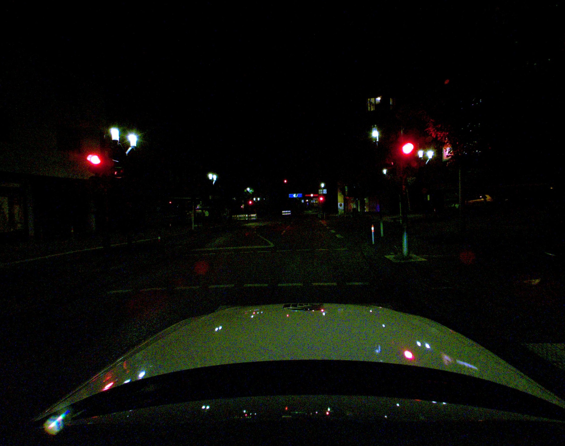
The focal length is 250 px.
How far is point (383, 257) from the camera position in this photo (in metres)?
7.04

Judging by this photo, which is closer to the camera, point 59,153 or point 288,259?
point 288,259

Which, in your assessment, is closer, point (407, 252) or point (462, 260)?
point (462, 260)

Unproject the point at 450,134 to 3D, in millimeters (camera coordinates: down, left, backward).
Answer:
(-1592, -3083, -4248)

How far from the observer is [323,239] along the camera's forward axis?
11.9 m

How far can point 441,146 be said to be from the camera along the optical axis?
5.36 m

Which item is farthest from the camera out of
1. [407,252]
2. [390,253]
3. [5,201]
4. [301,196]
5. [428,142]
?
[301,196]

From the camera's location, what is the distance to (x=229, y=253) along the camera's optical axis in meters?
9.34

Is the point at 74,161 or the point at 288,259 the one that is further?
the point at 74,161

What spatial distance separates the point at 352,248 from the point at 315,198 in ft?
179

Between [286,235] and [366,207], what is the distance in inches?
1330

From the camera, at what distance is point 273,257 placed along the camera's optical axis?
8.01m

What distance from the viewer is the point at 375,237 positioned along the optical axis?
1126 cm

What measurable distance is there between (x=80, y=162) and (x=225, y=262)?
1442cm

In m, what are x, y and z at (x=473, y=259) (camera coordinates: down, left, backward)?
(0.94, -4.88, -6.04)

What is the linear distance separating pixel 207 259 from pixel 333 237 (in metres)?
6.33

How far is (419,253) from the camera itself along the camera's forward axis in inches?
286

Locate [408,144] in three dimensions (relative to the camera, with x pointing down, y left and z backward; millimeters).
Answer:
(-2066, -3382, -6273)

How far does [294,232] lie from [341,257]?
867 cm

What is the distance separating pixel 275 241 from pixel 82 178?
1321 centimetres

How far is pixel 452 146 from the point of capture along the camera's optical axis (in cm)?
507

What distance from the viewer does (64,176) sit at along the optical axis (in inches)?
601

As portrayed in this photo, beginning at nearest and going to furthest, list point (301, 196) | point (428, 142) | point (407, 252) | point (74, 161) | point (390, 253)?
point (428, 142) → point (407, 252) → point (390, 253) → point (74, 161) → point (301, 196)
